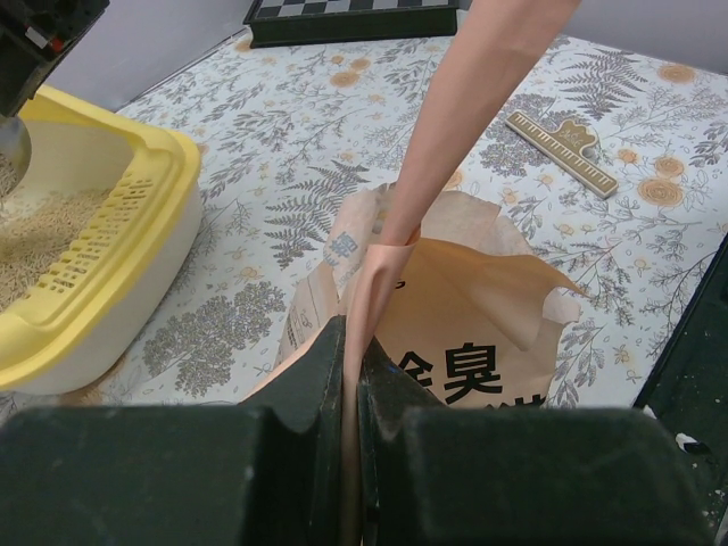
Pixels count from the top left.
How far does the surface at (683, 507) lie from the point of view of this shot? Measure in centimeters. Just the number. 3.0
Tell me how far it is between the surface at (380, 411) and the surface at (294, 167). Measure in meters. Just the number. 0.465
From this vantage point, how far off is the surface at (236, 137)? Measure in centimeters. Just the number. 55.7
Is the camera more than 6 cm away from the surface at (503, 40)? yes
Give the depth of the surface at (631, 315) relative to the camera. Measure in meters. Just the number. 0.356
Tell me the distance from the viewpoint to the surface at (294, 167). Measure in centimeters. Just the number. 51.0
